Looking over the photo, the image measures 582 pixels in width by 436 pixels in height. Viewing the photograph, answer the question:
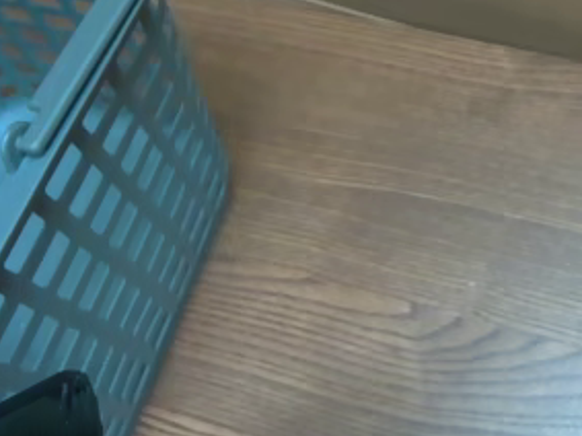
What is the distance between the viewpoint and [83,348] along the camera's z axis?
0.41 m

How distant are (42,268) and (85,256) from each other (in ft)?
0.10

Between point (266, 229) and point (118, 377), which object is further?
point (266, 229)

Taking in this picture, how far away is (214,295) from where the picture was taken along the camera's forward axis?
55.6cm

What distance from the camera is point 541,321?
486mm

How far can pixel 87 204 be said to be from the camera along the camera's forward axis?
1.246 feet

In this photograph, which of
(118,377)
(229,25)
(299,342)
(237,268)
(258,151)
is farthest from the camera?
(229,25)

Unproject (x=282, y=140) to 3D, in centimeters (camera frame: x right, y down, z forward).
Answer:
(-0.5, -6.8, 59.8)

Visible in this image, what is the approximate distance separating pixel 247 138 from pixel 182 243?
14.4 cm

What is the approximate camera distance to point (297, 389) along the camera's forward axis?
0.51 metres

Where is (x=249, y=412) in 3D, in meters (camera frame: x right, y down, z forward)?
(-0.027, 0.141, 0.515)

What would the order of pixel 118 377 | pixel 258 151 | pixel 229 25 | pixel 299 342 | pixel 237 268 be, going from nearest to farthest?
pixel 118 377 → pixel 299 342 → pixel 237 268 → pixel 258 151 → pixel 229 25

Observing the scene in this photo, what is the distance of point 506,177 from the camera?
536 mm

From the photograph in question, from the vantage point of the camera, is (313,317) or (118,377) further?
(313,317)

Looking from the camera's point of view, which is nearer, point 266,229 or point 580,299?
point 580,299

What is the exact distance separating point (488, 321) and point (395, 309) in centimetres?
7.2

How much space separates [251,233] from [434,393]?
7.74 inches

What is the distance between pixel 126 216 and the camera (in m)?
0.41

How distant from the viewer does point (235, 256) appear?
0.56 metres

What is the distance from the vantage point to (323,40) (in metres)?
0.63

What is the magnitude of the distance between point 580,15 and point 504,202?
0.18 meters

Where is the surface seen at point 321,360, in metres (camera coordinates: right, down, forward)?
(0.025, 0.107, 0.515)

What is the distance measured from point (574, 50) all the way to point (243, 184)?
12.70 inches
